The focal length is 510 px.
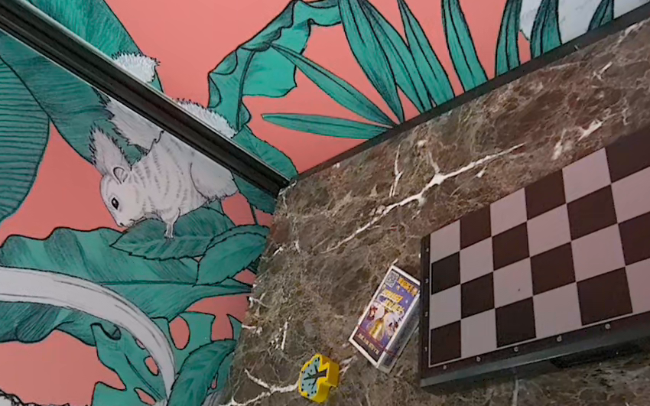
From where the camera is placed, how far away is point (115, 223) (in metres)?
0.74

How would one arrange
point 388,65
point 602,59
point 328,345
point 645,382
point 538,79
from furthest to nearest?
1. point 388,65
2. point 328,345
3. point 538,79
4. point 602,59
5. point 645,382

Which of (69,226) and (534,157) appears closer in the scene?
(534,157)

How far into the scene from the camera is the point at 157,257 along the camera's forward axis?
2.526ft

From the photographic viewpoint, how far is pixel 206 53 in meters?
0.70

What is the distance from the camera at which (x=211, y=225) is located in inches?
32.95

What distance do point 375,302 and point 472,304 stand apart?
0.14 meters

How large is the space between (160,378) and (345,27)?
51.1 cm

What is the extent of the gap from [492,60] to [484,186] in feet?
0.49

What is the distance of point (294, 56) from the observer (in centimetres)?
66.4

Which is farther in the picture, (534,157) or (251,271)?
(251,271)

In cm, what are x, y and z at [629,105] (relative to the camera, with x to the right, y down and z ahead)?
(23.9, -6.7, 43.3)

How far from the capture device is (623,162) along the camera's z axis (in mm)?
379

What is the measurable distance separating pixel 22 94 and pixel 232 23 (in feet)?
1.02

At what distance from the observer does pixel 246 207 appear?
88.7cm

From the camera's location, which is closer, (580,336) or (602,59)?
(580,336)

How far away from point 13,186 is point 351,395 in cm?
50.9

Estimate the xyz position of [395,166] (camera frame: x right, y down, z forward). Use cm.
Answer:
(8.4, -3.6, 64.4)

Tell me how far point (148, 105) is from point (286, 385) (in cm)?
44.8

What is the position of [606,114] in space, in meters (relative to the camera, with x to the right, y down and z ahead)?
(0.229, -0.063, 0.446)

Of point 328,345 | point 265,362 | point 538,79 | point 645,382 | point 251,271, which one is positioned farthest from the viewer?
point 251,271

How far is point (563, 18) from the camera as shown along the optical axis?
1.745 ft

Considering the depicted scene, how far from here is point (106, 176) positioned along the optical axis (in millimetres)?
751
